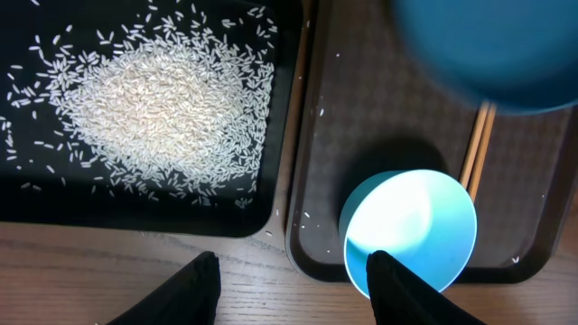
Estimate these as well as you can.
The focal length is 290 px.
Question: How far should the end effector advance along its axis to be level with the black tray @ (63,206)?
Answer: 0.110 metres

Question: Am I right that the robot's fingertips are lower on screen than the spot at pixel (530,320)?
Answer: no

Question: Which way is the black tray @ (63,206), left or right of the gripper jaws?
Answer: left

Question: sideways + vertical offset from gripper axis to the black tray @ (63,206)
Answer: left: 0.171 metres, then down: 0.053 metres

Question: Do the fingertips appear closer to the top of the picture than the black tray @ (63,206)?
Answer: no

